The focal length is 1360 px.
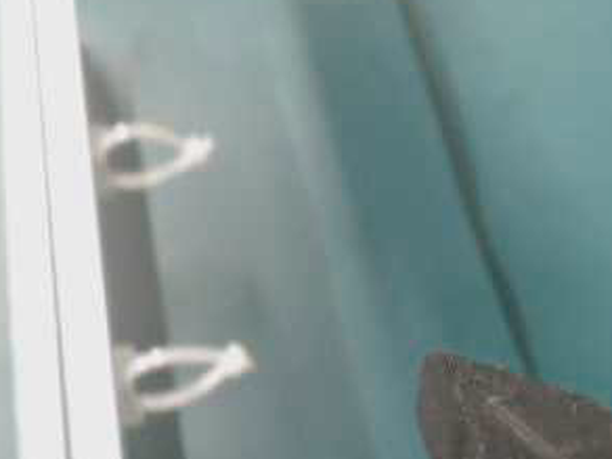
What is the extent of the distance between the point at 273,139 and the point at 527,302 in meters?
0.119

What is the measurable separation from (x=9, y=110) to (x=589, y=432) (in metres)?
0.406

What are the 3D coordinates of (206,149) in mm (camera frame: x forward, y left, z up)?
(527, 38, 31)

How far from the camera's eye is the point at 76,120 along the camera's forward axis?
1.590 feet

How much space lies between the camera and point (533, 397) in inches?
5.15

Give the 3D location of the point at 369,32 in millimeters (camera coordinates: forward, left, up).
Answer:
(572, -26, 81)

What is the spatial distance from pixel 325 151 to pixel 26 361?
161 mm

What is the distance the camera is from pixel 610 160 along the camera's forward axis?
52.8 cm

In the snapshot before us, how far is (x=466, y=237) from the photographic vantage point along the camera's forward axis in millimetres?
506

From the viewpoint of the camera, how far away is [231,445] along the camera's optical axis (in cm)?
45.4

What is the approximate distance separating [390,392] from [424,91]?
5.54 inches

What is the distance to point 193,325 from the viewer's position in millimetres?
481

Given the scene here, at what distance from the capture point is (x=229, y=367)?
465 millimetres

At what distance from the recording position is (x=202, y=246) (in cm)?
50.4

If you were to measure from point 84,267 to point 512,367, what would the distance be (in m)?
0.150

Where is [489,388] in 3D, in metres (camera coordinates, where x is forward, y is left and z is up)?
(0.134, -0.018, -0.016)

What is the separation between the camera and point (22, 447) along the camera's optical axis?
1.346 feet

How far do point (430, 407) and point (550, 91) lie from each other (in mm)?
417
